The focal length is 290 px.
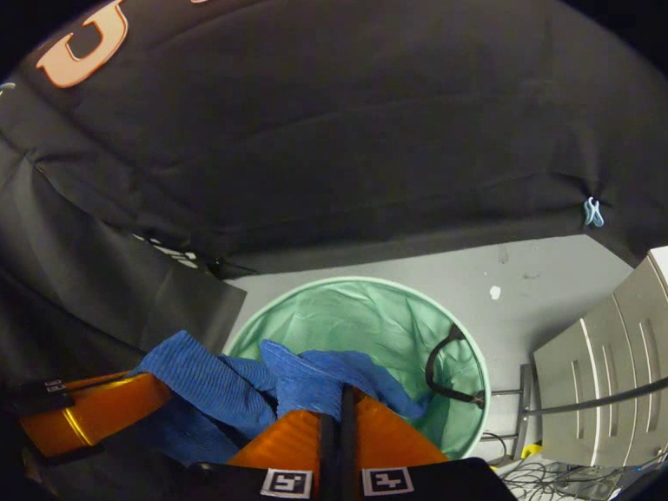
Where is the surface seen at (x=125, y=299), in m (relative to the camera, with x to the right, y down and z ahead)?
(-0.770, 0.184, 0.802)

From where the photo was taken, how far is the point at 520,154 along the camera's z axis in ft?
2.223

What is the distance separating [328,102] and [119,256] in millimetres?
841

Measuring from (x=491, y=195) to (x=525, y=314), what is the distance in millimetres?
484

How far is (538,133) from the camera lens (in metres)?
0.601

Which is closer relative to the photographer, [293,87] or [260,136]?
[293,87]

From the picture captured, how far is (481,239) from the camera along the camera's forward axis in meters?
1.009

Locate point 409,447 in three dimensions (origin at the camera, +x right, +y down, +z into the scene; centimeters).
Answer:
(2.9, 8.3, 7.7)

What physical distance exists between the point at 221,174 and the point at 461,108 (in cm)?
67.7

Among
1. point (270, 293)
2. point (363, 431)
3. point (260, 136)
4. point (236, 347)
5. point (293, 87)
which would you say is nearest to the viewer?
point (363, 431)

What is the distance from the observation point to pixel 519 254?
3.132 ft

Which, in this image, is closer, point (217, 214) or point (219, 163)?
point (219, 163)

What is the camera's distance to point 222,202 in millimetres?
816

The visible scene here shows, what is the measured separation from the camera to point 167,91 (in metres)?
0.459

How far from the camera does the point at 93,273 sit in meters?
0.662

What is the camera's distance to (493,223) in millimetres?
965

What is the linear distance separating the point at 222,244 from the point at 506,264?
110.3cm

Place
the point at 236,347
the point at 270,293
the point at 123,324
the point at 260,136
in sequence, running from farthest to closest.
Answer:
the point at 270,293
the point at 123,324
the point at 260,136
the point at 236,347

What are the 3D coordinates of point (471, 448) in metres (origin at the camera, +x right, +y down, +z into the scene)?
(0.178, 0.278, 0.234)

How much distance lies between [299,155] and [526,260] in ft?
3.115

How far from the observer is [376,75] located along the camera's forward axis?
504 mm

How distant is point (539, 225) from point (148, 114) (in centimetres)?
140.9

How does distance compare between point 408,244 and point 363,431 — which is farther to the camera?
point 408,244
